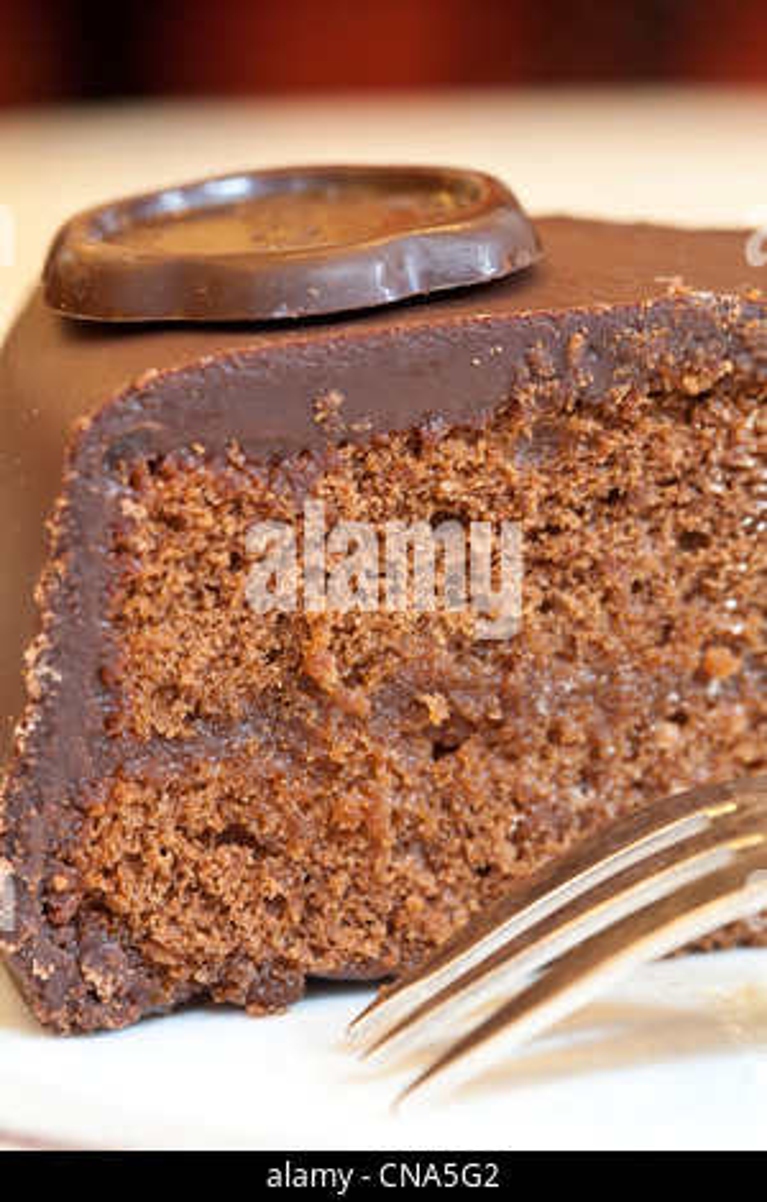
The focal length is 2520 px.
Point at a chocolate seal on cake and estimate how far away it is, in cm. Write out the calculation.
Location: (287, 244)
Edges: (47, 269), (527, 218)
Apparent size = sqrt((527 - 47)^2 + (269 - 218)^2) = 483 px
Real size: about 3.4 cm
Distance from the camera = focal length * real size / apparent size = 2520 * 3.4 / 483 = 17.7 cm
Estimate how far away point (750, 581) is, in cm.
18.7
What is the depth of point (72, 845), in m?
0.173
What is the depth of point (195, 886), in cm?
17.8
